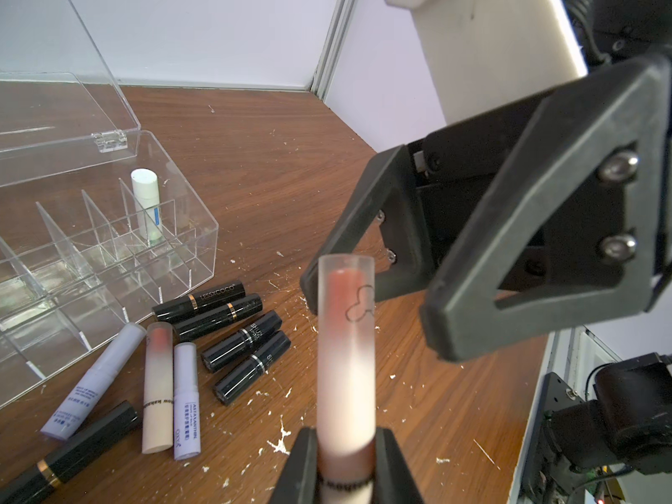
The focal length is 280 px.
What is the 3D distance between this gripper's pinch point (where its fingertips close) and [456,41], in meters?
0.136

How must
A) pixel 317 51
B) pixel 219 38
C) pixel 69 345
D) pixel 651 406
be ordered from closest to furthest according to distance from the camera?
pixel 69 345
pixel 651 406
pixel 219 38
pixel 317 51

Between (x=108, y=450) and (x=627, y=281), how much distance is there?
0.283 meters

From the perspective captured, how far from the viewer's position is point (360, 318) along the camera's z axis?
83 millimetres

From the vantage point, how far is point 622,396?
273 mm

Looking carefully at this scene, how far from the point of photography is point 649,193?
0.072 m

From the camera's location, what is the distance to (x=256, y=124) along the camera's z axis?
530 millimetres

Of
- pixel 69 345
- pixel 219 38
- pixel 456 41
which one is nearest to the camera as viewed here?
pixel 456 41

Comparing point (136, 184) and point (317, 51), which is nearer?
point (136, 184)

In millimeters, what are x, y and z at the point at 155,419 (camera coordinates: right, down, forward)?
(-129, 112, 197)

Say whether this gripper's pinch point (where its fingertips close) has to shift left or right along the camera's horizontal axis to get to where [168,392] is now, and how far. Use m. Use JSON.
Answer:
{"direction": "left", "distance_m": 0.129}

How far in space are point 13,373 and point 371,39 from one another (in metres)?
0.747

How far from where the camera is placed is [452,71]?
11.4cm

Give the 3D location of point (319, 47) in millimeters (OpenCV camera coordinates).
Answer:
(-38, -452, 710)

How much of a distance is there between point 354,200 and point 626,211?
80 mm

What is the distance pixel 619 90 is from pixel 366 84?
27.76 inches

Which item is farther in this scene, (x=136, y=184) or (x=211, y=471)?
(x=136, y=184)

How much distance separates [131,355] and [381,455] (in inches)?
9.54

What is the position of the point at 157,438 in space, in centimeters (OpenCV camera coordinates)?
(-12.4, 12.2, 19.2)

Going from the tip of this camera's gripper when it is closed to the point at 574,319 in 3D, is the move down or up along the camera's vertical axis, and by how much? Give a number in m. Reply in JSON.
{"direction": "up", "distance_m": 0.041}

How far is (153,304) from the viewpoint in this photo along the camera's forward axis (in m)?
0.253

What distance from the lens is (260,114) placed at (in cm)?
55.6

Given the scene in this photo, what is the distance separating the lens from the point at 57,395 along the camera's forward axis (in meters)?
0.200

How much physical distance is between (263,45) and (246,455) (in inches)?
26.35

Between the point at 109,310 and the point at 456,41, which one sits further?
the point at 109,310

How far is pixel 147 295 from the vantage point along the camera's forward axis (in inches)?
9.60

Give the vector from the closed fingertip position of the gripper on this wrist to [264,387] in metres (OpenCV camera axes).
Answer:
(-0.067, 0.059, 0.163)
